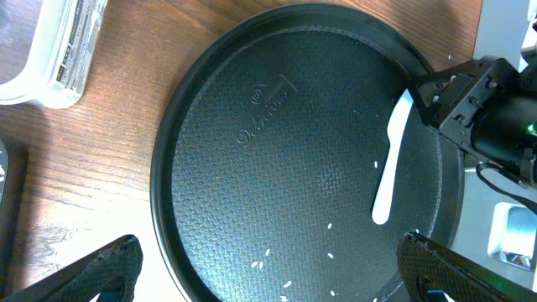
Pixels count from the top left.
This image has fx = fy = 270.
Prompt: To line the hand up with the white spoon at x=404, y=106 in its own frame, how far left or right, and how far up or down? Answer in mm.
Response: right by 159, down by 22

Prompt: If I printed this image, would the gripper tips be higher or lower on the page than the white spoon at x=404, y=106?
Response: lower

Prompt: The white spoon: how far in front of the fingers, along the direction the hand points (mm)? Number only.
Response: 245

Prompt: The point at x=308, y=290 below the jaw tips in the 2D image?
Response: yes

